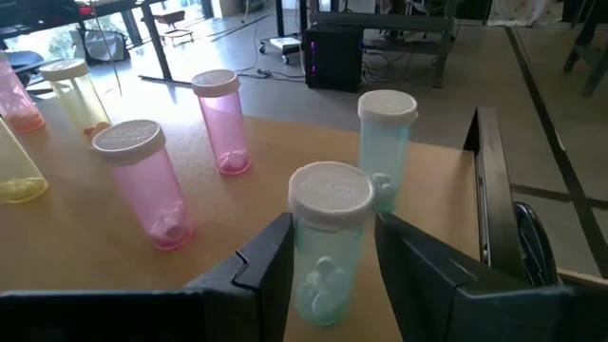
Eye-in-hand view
Question: If you stretched a string from the white cap at pixel x=331, y=191 straight to the spot at pixel x=556, y=163, how long would it be?
Answer: 89.3 inches

Question: Find an upright pale green bottle. Give the pixel, then the depth in inches.
Answer: x=328, y=252, 3.9 inches

